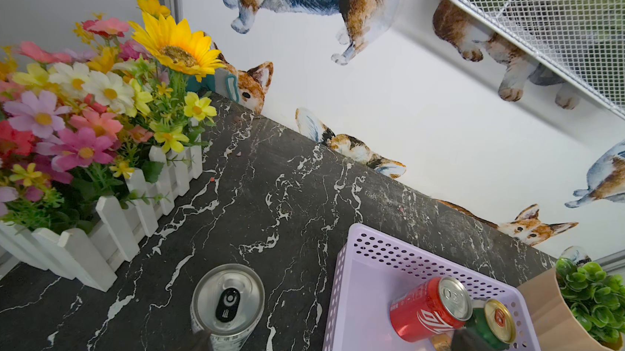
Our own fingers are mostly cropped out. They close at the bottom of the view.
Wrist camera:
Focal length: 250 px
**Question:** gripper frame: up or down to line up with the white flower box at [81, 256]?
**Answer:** down

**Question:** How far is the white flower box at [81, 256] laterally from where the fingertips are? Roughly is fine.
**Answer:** 9 in left

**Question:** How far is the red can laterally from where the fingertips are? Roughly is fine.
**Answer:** 5 in right

